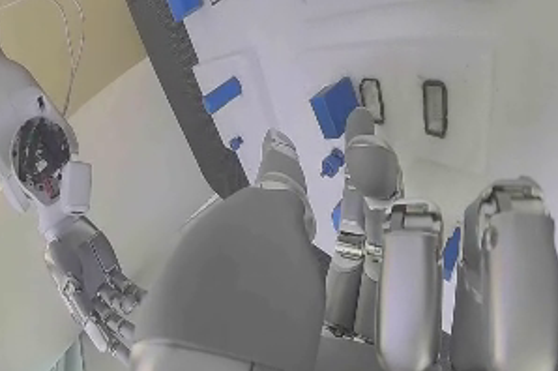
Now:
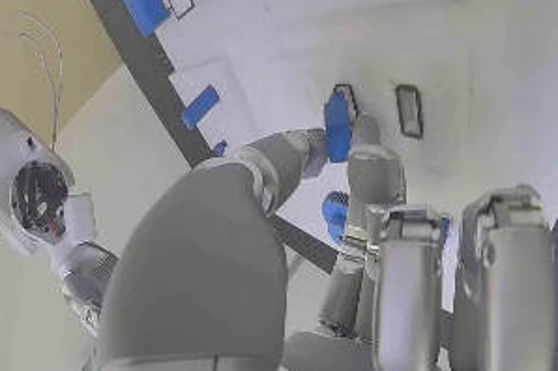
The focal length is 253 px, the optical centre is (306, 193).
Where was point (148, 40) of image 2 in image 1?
[175, 28]
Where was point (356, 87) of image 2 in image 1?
[383, 81]
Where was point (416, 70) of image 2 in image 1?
[444, 66]
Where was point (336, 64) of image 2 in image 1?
[365, 59]
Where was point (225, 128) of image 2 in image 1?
[242, 121]
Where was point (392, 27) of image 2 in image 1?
[423, 24]
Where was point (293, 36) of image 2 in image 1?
[325, 30]
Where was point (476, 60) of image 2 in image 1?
[500, 61]
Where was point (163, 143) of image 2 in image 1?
[174, 142]
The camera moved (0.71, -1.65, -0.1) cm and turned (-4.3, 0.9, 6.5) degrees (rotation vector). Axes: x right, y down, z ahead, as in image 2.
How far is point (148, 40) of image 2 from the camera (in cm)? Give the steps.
In image 1: (175, 28)
Lens distortion: too large to triangulate
Estimated depth ≈ 29.5 cm
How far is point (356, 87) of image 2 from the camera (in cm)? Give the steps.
In image 1: (383, 81)
Lens distortion: too large to triangulate
Estimated depth ≈ 11.8 cm
